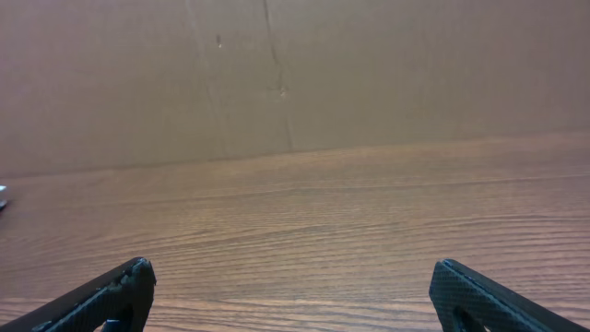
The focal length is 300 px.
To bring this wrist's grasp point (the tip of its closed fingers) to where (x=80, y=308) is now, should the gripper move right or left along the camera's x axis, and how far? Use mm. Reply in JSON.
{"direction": "left", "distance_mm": 45}

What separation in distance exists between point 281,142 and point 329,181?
0.174 m

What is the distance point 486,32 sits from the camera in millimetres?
505

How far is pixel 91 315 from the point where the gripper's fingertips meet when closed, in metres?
0.053

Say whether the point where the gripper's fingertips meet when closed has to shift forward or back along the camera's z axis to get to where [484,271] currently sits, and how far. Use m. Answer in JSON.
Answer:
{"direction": "forward", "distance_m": 0.207}

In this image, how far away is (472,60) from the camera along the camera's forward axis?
527mm

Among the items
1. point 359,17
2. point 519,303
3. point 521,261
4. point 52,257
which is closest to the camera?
point 519,303

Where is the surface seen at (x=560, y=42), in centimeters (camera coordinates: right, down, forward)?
(45.0, -20.5, 49.9)

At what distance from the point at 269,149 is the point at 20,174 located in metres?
0.683

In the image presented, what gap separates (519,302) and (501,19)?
59.1 cm

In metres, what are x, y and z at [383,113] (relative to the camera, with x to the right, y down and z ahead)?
(0.181, -0.100, 0.590)

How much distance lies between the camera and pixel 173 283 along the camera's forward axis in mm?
354

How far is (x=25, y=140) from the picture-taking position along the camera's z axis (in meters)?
0.731

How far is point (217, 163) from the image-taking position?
0.666 m

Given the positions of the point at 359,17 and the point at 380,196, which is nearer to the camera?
the point at 380,196

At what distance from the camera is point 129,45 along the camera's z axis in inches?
23.19

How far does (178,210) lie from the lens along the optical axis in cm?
50.4

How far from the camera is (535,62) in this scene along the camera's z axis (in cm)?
51.6

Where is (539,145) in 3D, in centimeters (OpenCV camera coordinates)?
(43.0, -3.4, 51.5)

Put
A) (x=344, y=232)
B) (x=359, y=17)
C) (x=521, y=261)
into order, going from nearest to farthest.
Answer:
1. (x=521, y=261)
2. (x=344, y=232)
3. (x=359, y=17)

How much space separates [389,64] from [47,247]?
649mm

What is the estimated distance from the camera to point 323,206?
0.452 metres

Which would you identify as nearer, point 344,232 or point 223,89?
point 344,232

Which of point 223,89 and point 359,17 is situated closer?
point 359,17

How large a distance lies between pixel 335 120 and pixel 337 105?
31 millimetres

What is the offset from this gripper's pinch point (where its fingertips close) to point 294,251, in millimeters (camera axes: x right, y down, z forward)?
(3, 73, 278)

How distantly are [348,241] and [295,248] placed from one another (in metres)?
0.068
